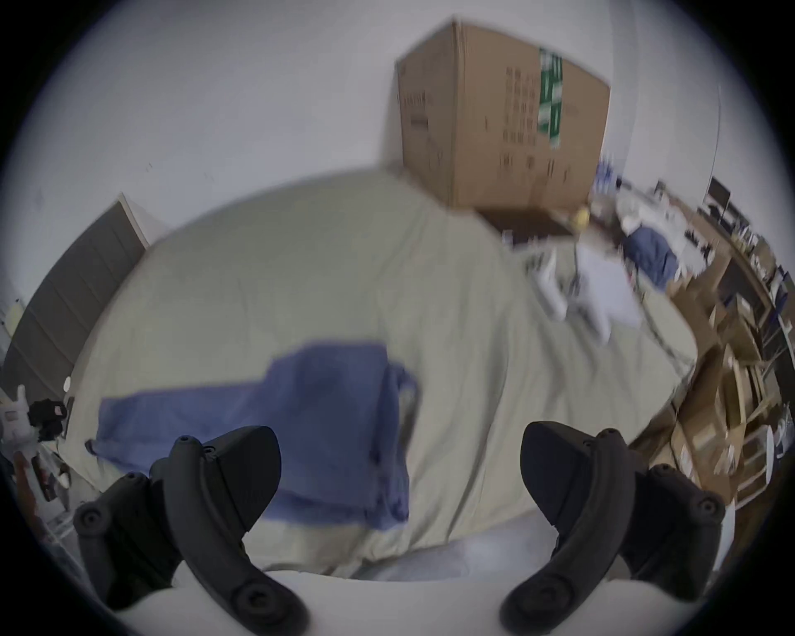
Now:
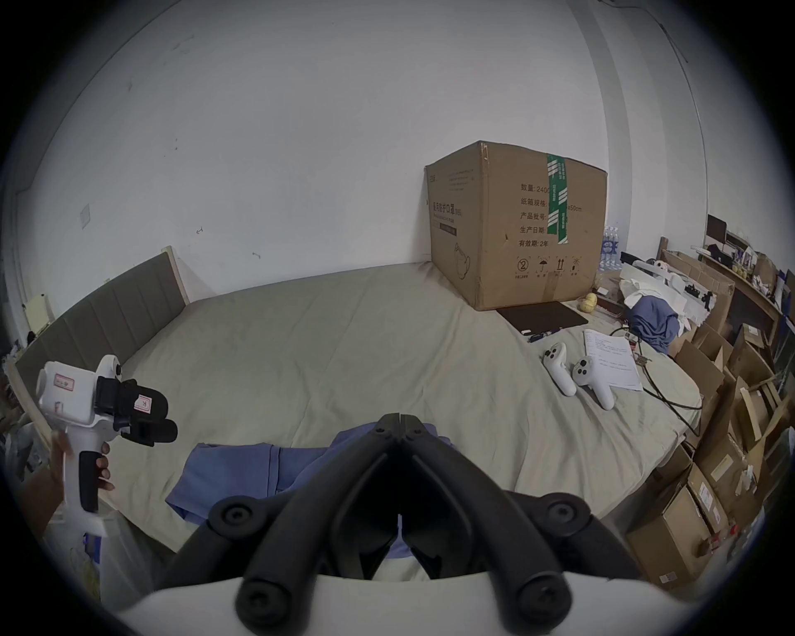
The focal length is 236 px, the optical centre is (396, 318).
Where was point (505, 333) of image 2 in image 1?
[482, 235]
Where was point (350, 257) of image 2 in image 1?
[309, 163]
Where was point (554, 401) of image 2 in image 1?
[540, 321]
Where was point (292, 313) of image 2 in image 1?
[242, 229]
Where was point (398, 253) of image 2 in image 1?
[365, 155]
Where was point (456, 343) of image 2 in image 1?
[422, 244]
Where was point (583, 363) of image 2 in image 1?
[575, 281]
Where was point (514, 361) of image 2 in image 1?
[492, 267]
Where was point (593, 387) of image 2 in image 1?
[587, 311]
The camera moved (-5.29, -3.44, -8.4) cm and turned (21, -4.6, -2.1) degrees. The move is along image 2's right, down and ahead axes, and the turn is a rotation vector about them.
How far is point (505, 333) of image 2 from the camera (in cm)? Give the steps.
In image 1: (482, 235)
Lens distortion: small
Without the rotation = (482, 235) rotated by (-21, 4.6, 2.1) degrees = (500, 327)
Disparity in y = 327 - 333 = -6 px, too small to triangulate
Estimated depth ≈ 57.5 cm
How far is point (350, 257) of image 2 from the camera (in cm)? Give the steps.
In image 1: (309, 163)
Lens distortion: too large to triangulate
Estimated depth ≈ 116.7 cm
